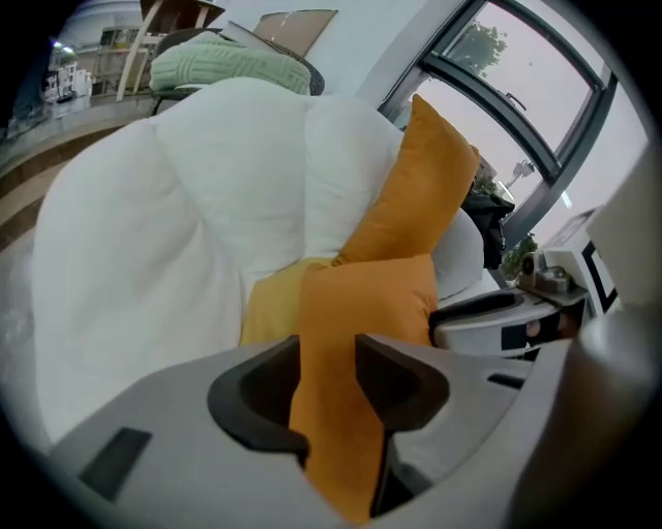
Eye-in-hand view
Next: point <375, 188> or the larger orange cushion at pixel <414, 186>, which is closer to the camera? the larger orange cushion at pixel <414, 186>
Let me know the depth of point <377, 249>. 27.5 cm
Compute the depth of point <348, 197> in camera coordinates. 30.3 cm
